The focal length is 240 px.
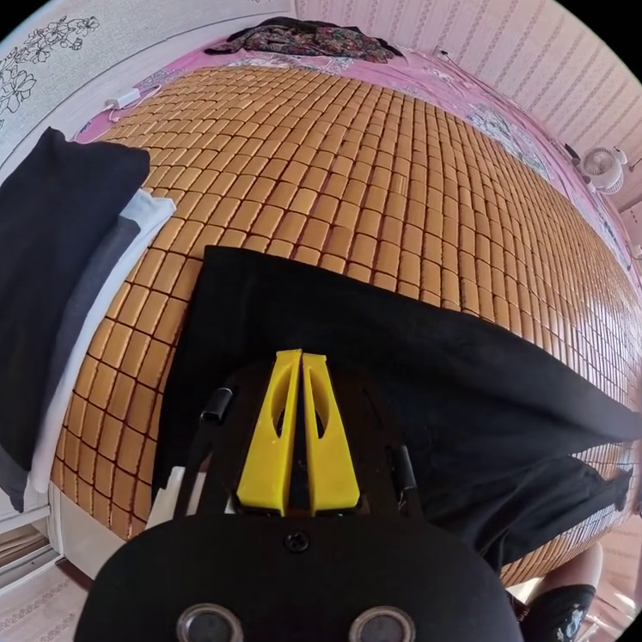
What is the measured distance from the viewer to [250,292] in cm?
19.6

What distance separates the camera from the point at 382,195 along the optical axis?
0.853ft

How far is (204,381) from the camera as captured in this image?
0.569 ft

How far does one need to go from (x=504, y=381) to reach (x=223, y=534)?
0.869ft

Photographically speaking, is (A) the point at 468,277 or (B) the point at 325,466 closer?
(B) the point at 325,466

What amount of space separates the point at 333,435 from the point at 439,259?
0.766 feet

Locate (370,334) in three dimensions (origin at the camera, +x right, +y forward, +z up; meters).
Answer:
(0.041, 0.197, -0.011)

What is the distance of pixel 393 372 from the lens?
0.193m

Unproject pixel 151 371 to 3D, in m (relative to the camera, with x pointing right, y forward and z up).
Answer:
(-0.141, 0.168, -0.039)

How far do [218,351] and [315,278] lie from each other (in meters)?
0.101

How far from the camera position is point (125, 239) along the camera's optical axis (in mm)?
156

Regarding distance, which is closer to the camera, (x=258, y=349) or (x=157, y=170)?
(x=258, y=349)

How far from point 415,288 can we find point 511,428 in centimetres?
17.7

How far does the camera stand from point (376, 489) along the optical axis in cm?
5.6

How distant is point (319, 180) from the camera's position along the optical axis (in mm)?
254

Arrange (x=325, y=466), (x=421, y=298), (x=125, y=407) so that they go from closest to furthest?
(x=325, y=466)
(x=125, y=407)
(x=421, y=298)

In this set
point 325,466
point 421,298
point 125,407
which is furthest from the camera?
point 421,298

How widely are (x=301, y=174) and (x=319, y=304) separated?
16.8cm

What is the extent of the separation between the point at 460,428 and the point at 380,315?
0.410 feet

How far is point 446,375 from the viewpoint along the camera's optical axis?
193 mm

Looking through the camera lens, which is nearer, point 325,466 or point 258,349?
point 325,466

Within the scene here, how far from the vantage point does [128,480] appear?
134mm

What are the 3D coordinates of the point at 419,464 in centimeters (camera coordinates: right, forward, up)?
(8.4, 16.8, -11.6)
